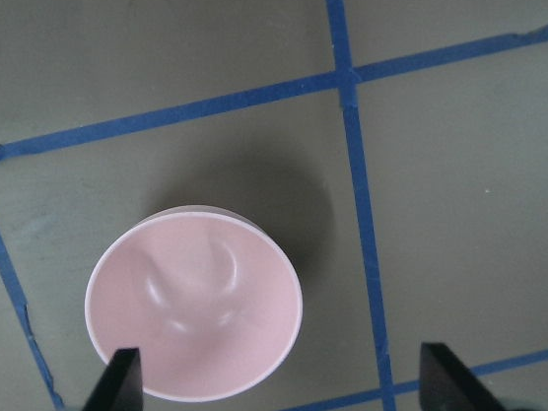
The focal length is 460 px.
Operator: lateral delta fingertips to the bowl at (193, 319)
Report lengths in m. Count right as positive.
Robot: -0.047
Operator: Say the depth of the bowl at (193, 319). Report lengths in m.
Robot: 0.307
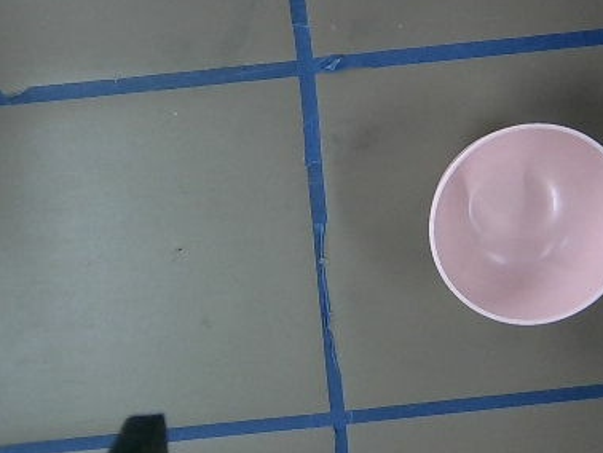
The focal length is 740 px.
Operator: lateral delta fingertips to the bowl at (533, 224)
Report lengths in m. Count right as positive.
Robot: 0.114
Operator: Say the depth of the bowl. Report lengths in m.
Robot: 0.476
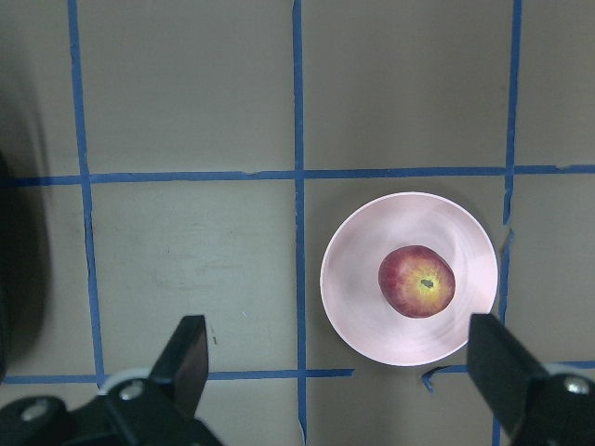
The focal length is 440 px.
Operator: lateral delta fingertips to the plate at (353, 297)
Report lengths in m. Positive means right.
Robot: 0.037
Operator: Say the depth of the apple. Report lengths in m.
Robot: 0.432
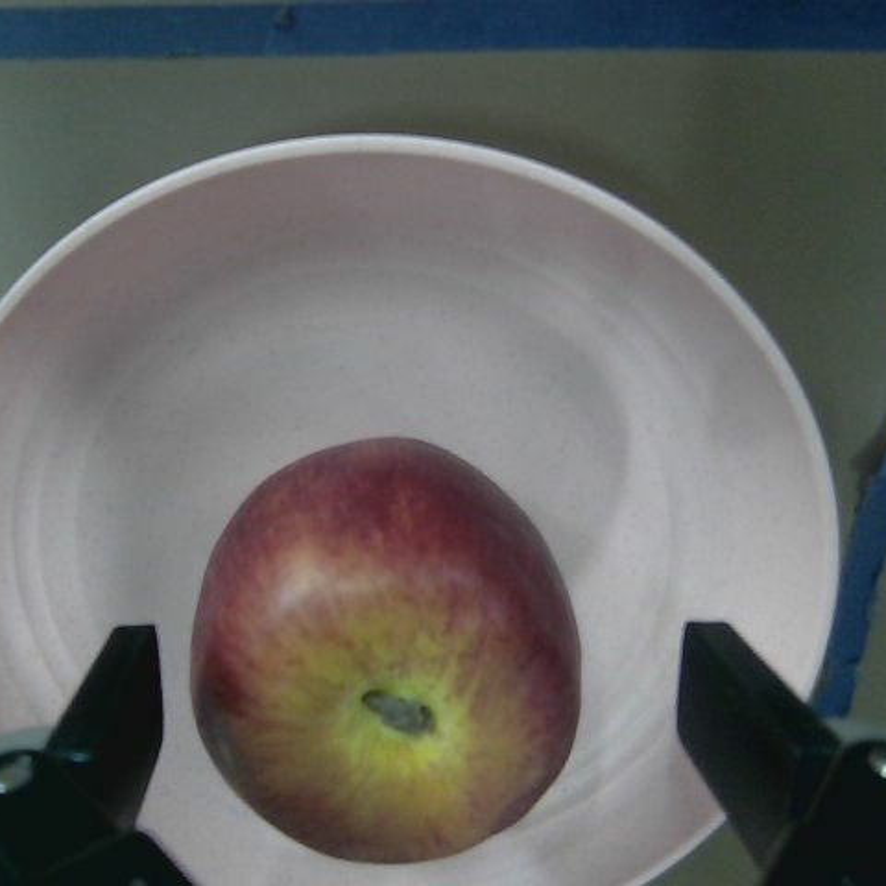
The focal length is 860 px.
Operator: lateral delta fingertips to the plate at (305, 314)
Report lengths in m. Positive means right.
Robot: -0.023
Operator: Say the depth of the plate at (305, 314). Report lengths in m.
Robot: 0.187
